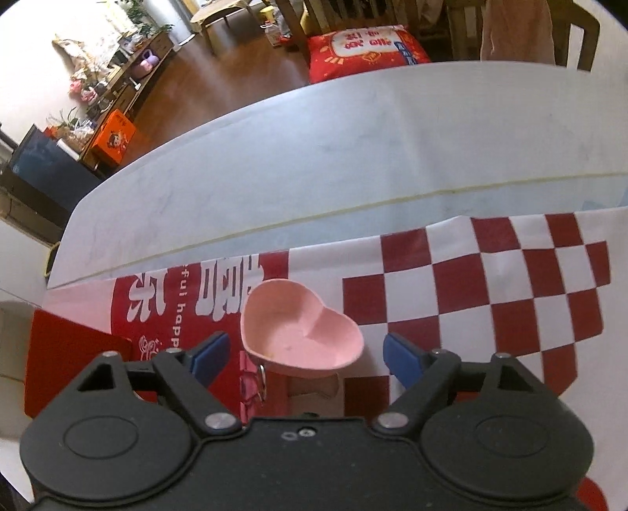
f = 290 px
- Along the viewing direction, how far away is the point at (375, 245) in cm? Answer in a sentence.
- Seen from the camera, the point at (375, 245) lies at a depth of 19.9cm.
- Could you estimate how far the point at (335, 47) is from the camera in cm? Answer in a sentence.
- Looking through the camera, the point at (335, 47) is about 65.8cm away.
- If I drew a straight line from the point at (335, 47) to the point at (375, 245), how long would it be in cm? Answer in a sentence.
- The 3D distance between the point at (335, 47) and the point at (375, 245) comes to 76.8cm.
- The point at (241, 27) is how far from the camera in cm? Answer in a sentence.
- The distance between the camera and the point at (241, 27) comes out to 250.3cm.
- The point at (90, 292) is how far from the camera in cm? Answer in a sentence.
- The point at (90, 292) lies at roughly 30.4cm from the camera.
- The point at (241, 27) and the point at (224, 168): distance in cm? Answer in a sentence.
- As the crow flies, the point at (241, 27) to the point at (224, 168) is 357.7cm.
